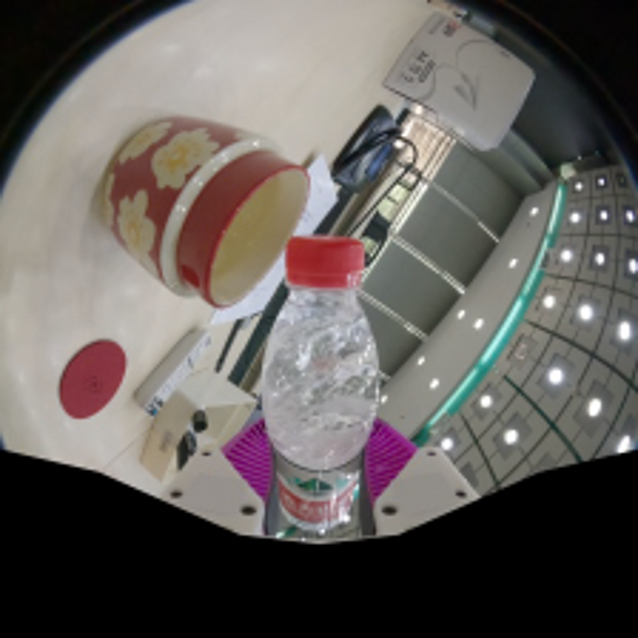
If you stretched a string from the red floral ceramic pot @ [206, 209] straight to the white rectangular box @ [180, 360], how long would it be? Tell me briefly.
approx 24.9 cm
